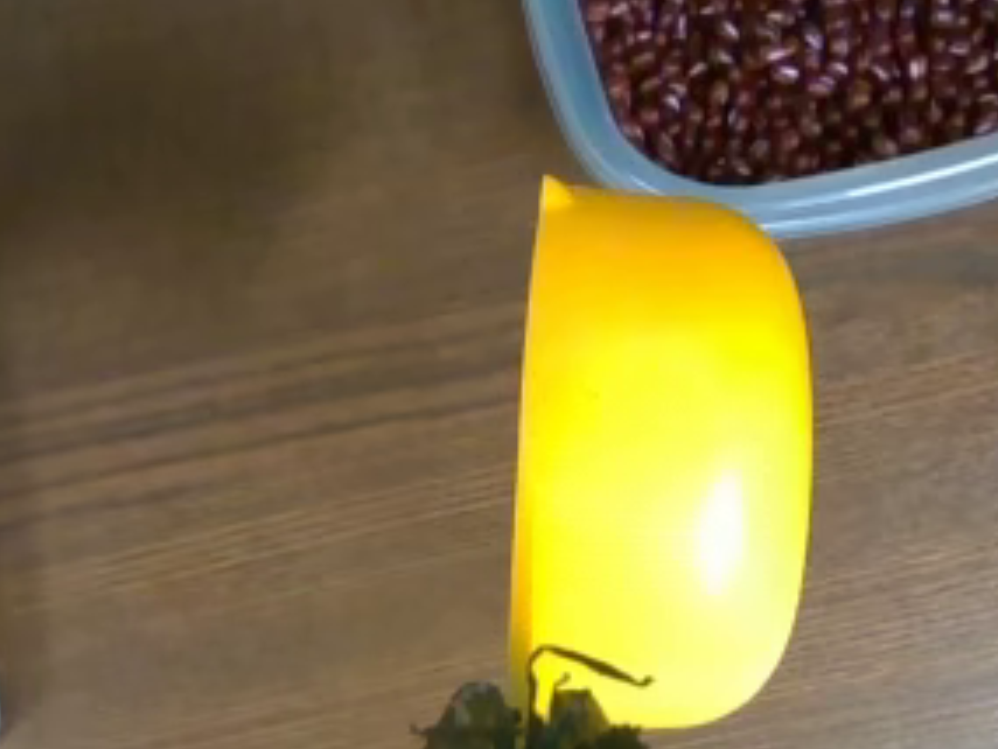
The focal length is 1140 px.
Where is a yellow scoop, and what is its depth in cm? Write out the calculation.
Location: (667, 358)
Edge pixels: (523, 448), (810, 466)
Size in pixels = sqrt((810 - 523)^2 + (466 - 448)^2) = 288 px
True size: about 2.6 cm
Depth = focal length * true size / size in pixels = 1140 * 2.6 / 288 = 10.3 cm
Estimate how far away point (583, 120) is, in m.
0.255
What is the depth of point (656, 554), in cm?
9.9
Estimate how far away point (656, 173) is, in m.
0.250
